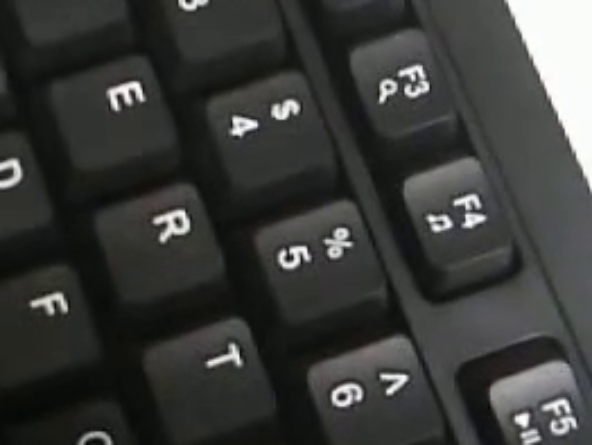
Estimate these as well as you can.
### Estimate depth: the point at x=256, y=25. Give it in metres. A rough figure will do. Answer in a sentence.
Along the camera's viewing axis, the point at x=256, y=25 is 0.15 metres out.

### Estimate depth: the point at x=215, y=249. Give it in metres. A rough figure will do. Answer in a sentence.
Along the camera's viewing axis, the point at x=215, y=249 is 0.14 metres out.

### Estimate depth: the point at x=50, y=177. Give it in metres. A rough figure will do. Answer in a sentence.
Along the camera's viewing axis, the point at x=50, y=177 is 0.15 metres out.

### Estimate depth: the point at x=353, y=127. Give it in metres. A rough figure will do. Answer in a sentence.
Along the camera's viewing axis, the point at x=353, y=127 is 0.15 metres out.

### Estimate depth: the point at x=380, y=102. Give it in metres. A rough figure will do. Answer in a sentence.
Along the camera's viewing axis, the point at x=380, y=102 is 0.15 metres out.

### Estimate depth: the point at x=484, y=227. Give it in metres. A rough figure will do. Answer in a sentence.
Along the camera's viewing axis, the point at x=484, y=227 is 0.15 metres out.

